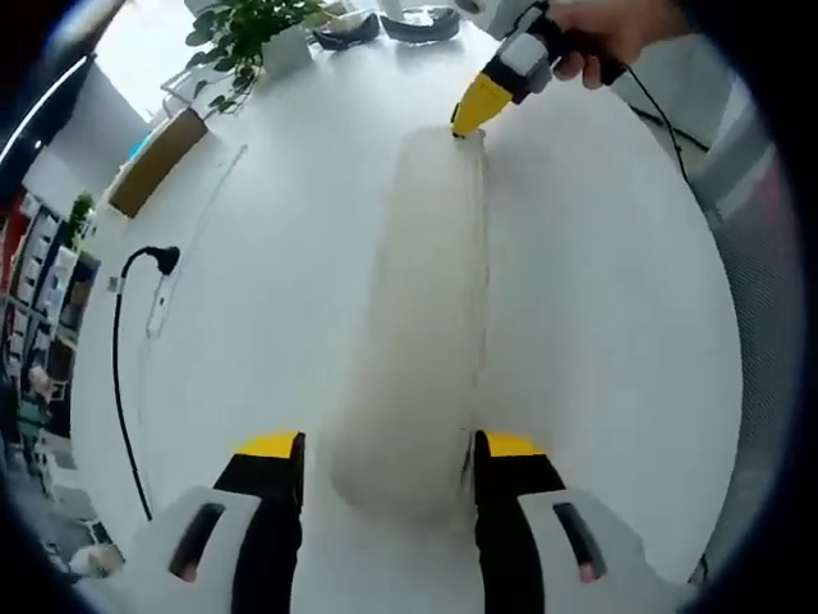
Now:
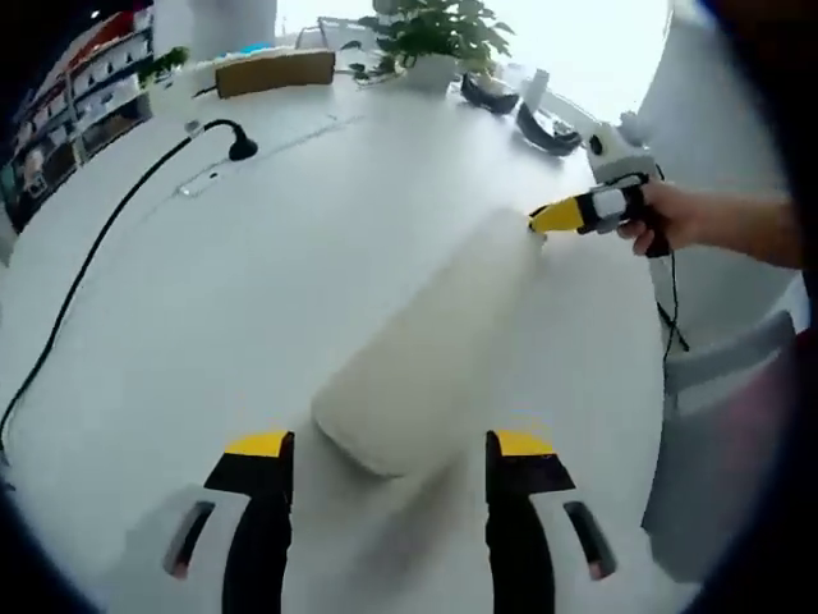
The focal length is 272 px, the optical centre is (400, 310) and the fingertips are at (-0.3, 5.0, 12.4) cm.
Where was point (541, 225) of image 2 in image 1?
[465, 127]
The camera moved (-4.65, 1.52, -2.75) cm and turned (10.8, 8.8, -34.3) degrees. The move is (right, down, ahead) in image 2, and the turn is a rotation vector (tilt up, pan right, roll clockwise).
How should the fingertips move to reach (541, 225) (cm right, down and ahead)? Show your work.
Same point in image 1: (465, 127)
Lens distortion: too large to triangulate
Estimated depth ≈ 21.3 cm
Right of the camera ≈ 12.7 cm
Down from the camera ≈ -7.6 cm
Offset = (right, down, depth) - fingertips = (12.7, -7.6, 21.3) - (-0.3, 5.0, 12.4) = (13.0, -12.6, 8.9) cm
Would closing now pinch that exact spot? no
